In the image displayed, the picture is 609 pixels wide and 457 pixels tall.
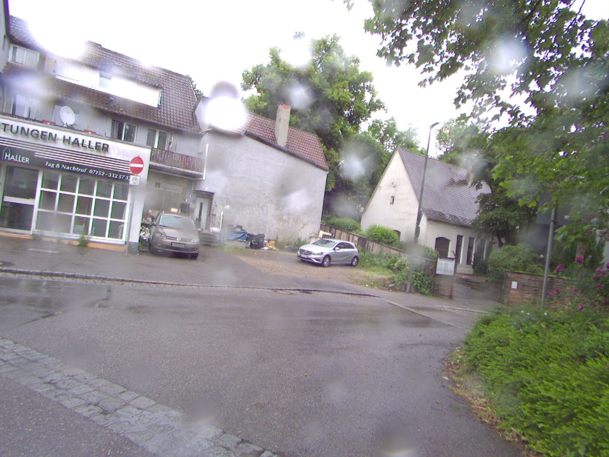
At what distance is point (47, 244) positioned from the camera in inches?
491

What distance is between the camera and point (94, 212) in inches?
528

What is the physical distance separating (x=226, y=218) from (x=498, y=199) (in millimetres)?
20605

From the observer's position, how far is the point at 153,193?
24.5 metres

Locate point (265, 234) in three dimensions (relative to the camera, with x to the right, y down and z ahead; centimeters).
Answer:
(-265, 40, 2597)

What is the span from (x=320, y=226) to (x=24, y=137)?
63.0 feet

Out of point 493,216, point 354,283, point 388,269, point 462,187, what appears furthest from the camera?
point 462,187

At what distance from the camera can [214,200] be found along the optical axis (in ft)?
82.8

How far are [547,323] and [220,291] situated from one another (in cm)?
710

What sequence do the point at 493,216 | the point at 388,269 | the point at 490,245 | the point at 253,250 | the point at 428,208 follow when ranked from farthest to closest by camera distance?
the point at 490,245 → the point at 428,208 → the point at 493,216 → the point at 253,250 → the point at 388,269

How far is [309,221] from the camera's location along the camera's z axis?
28389 mm

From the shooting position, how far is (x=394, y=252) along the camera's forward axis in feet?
72.8

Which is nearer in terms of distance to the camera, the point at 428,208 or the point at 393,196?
the point at 428,208

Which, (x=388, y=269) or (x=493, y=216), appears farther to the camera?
(x=493, y=216)

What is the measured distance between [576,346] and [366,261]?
19310 millimetres

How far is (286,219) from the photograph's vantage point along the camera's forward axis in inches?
1086

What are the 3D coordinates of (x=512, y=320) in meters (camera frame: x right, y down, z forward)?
(3.07, 1.30, 5.35)

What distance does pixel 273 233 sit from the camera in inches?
1068

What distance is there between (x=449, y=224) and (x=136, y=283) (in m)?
27.5

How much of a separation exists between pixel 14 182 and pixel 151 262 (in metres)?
9.30

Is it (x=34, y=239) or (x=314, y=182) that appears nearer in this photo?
(x=34, y=239)

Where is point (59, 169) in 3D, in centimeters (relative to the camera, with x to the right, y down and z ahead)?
(-803, -187, 1280)

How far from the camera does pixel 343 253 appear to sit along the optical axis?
829 inches
